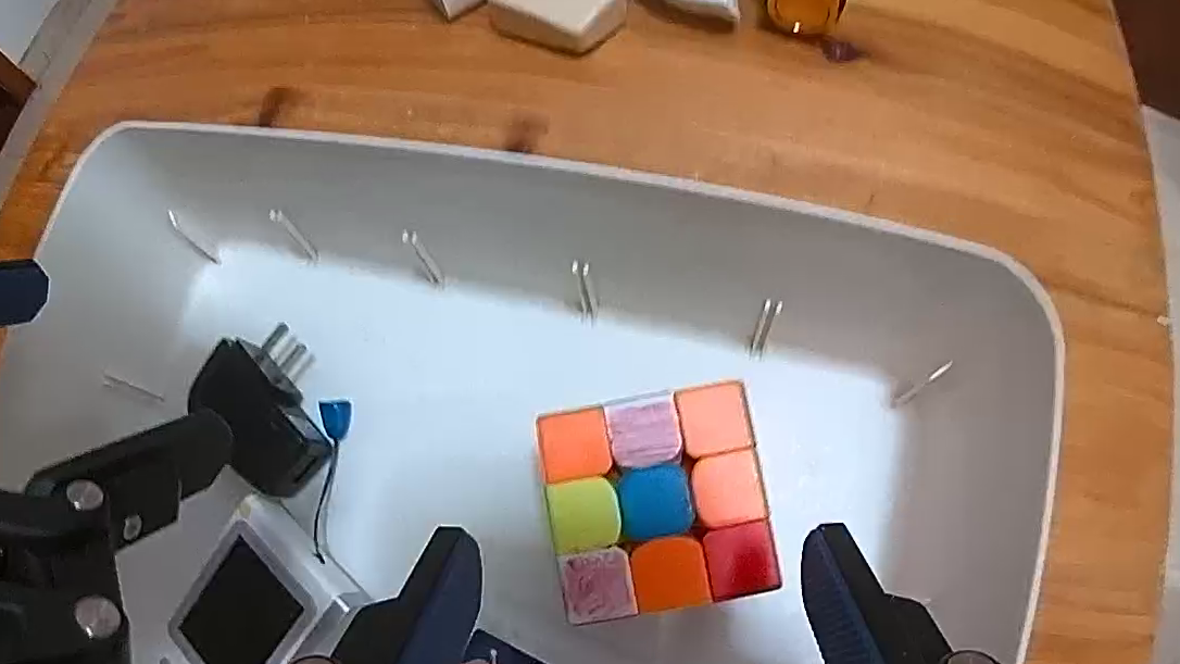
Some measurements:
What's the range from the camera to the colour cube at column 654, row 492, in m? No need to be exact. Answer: 0.16 m
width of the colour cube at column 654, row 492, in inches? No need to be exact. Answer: 2 in
